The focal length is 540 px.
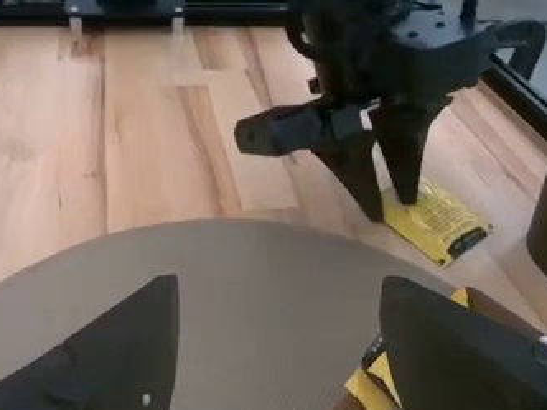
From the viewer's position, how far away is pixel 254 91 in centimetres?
50.2

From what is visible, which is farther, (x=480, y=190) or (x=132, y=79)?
(x=132, y=79)

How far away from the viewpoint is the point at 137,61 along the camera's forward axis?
0.519 m

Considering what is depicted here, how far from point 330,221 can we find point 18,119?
264 millimetres

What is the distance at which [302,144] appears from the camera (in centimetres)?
31.7

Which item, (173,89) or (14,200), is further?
(173,89)

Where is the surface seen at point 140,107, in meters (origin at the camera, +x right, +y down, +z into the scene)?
(-0.116, -0.084, 0.458)

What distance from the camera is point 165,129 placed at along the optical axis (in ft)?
1.441

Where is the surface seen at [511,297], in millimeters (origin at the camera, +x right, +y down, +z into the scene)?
(150, 58, 348)

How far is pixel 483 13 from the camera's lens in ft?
10.557

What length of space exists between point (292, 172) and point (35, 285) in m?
0.204

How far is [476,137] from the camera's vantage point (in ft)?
1.606

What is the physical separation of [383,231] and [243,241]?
0.100 metres

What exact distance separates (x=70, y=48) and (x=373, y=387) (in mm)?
455

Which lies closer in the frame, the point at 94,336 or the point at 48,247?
the point at 94,336

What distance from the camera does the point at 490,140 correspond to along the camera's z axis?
19.29 inches

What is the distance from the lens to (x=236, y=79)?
0.517m

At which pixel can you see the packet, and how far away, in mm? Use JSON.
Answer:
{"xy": [437, 221], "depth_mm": 386}
